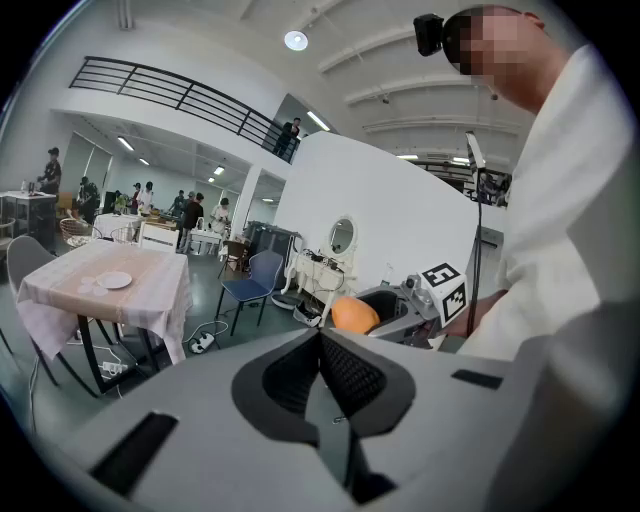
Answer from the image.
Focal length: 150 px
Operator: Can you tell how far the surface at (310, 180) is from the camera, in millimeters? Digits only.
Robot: 3097
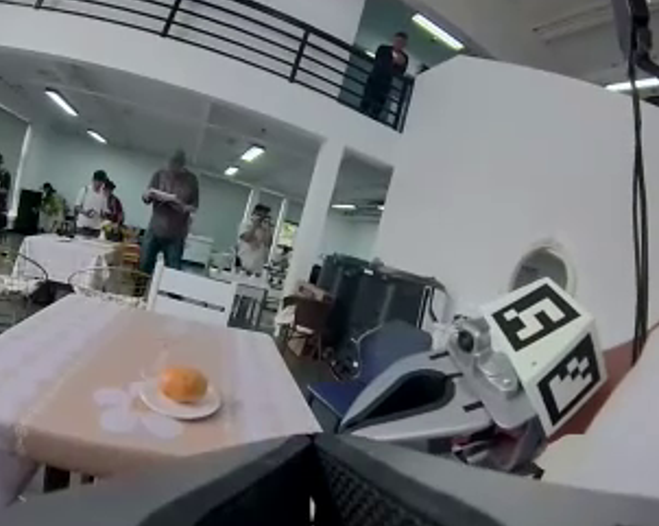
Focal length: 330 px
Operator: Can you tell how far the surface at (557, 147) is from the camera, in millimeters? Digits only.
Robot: 2235
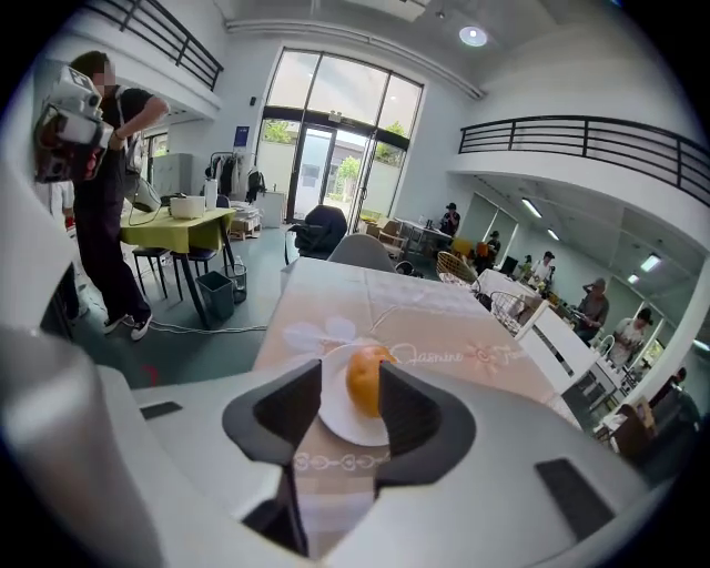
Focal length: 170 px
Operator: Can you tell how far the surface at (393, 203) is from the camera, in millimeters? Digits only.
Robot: 3969
